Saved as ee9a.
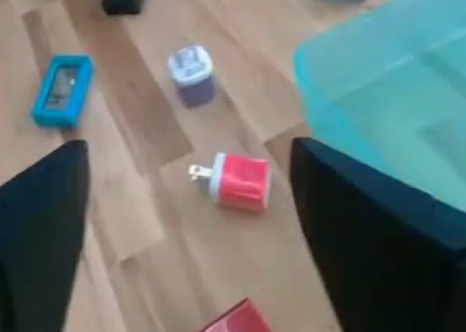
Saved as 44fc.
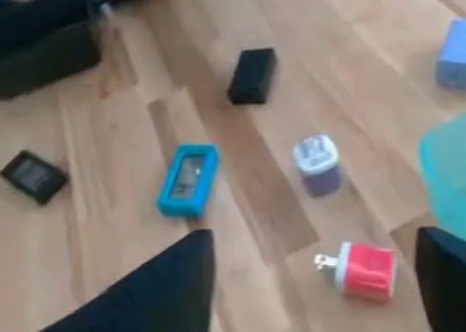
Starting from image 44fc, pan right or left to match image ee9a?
right
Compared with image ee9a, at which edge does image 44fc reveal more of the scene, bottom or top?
top
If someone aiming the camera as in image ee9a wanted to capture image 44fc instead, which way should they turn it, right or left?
left
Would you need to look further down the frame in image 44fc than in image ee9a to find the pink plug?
yes
